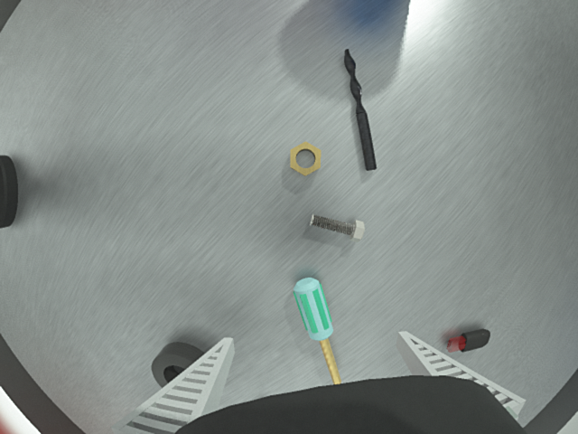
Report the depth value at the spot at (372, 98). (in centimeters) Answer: 16.5 centimeters
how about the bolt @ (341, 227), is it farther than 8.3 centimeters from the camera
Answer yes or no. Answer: Yes
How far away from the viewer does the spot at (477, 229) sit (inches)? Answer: 6.9 inches
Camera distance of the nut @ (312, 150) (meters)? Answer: 0.162 meters
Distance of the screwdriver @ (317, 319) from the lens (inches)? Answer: 6.6 inches
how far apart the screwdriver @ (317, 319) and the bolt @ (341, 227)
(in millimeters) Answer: 64 millimeters
